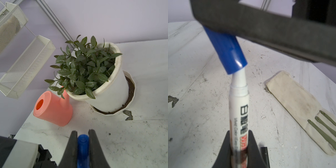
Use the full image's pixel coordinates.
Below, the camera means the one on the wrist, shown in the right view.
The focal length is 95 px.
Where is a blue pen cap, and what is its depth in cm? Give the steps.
Pixel: (226, 49)
Edge pixels: (216, 51), (237, 40)
Apparent span = √((237 − 216)² + (51 − 40)²) = 24 px
Actual span ≈ 1.2 cm
Depth = focal length × actual span ÷ apparent span = 95 × 1.2 ÷ 24 = 4.8 cm
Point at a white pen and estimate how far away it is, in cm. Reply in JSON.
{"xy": [239, 110], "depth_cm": 5.3}
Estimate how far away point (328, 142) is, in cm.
24.7
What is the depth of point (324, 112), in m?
0.302
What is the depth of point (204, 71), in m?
0.267
